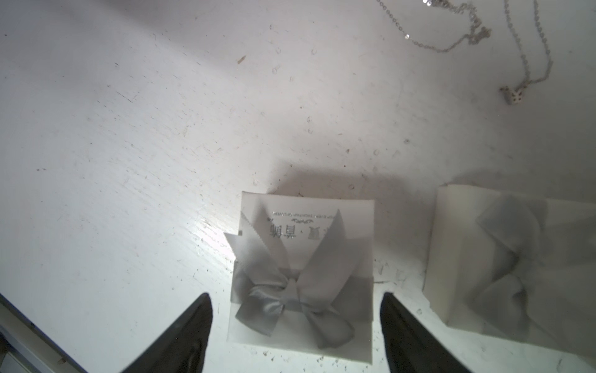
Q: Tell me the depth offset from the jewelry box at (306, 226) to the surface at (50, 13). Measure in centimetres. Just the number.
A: 7.4
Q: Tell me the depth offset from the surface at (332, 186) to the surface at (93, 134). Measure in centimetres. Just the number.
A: 2.5
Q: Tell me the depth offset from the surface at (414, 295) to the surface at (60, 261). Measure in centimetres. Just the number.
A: 3.7
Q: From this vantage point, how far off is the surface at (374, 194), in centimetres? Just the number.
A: 15.2
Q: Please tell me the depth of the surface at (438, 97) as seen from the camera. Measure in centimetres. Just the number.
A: 14.6
